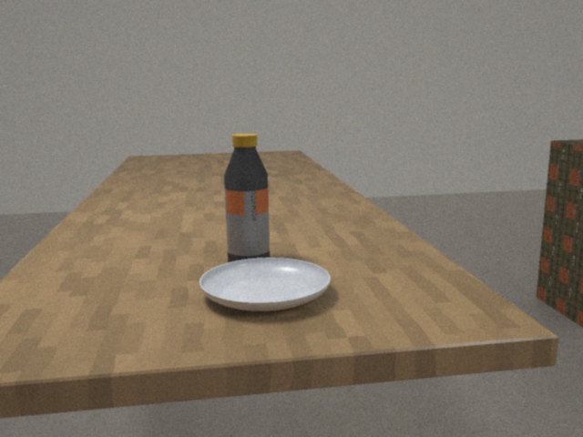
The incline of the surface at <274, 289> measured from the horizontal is 0°.
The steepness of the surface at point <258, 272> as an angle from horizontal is 26°.
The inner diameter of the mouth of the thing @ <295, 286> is 13.3 cm.
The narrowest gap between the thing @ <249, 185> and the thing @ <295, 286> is 2.4 cm.
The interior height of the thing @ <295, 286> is 1.6 cm.
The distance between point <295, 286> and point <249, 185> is 13.3 cm.
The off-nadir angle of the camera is 76°.
